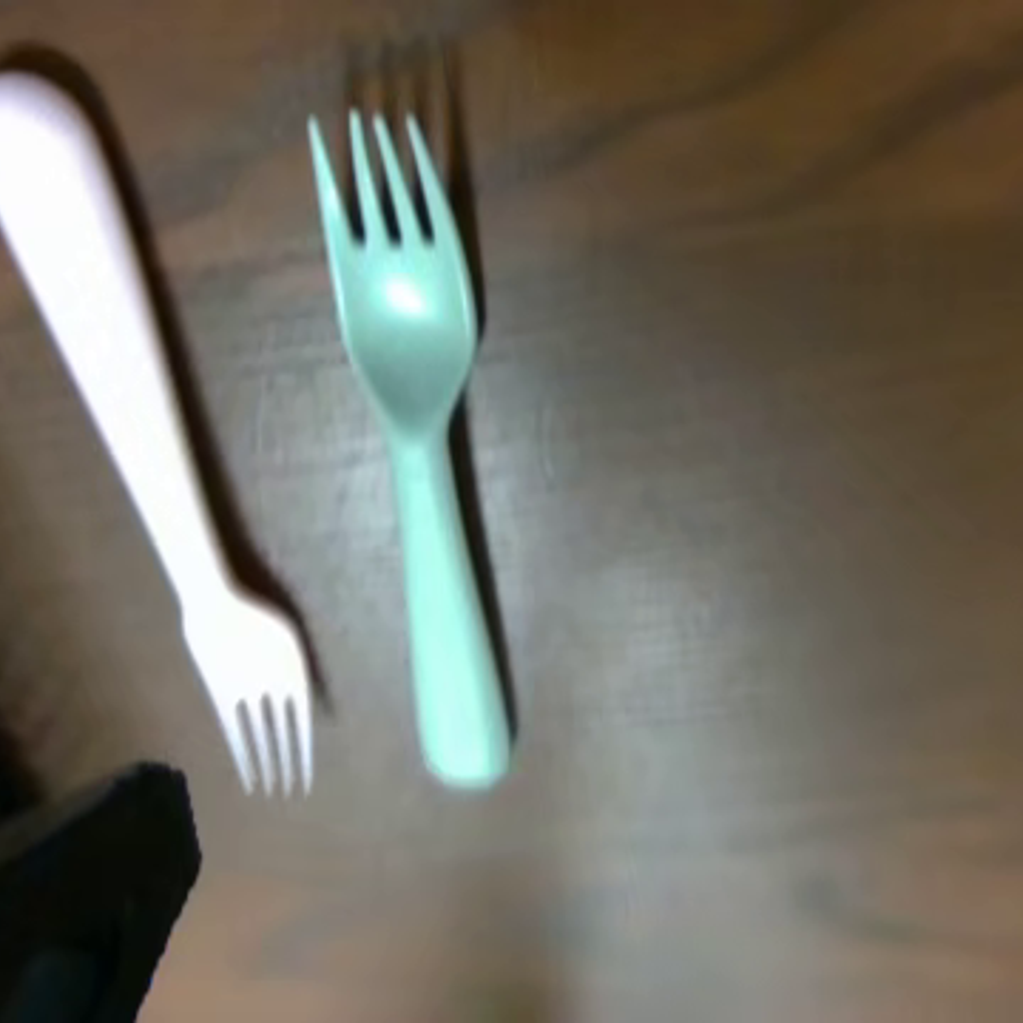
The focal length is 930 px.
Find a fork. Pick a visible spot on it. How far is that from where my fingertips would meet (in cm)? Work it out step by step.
Where the fingertips would meet: pixel (615, 846), depth: about 9.5 cm
Fork: pixel (29, 132), depth: about 15.4 cm
Ahead = object depth - fingertip depth = 15.4 - 9.5 = 5.9 cm
Right of the fingertips: about -9.9 cm
Down from the fingertips: about -9.8 cm
Straight-line distance = sqrt(ahead^2 + right^2 + down^2) = sqrt(5.9^2 + (-9.9)^2 + (-9.8)^2) = 15.1 cm
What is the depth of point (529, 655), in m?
0.217
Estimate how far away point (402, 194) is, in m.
0.159
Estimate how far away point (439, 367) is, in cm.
17.2
